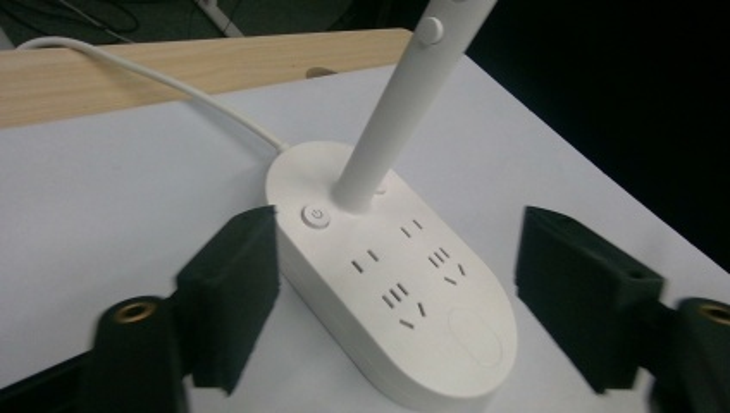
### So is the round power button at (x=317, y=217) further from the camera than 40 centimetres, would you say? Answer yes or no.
no

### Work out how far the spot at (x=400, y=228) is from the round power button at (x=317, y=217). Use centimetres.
5.3 centimetres

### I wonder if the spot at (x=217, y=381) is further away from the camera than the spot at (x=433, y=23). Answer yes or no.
no

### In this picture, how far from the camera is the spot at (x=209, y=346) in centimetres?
6.9 centimetres

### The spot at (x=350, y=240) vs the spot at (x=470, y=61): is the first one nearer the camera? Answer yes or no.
yes

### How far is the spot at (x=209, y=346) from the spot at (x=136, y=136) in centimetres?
20.8 centimetres

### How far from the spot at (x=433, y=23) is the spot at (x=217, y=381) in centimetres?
13.4 centimetres

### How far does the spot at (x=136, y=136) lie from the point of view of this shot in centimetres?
22.9 centimetres

